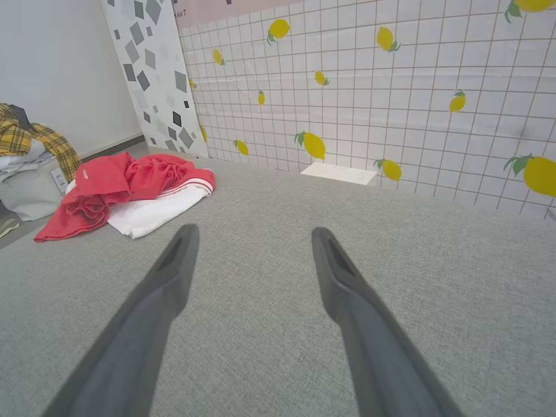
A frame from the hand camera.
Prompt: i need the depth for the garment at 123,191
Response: 37.6cm.

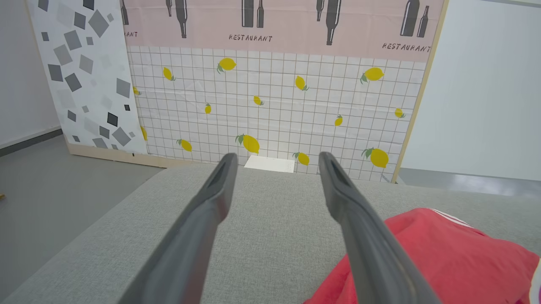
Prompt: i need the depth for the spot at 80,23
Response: 86.6cm.

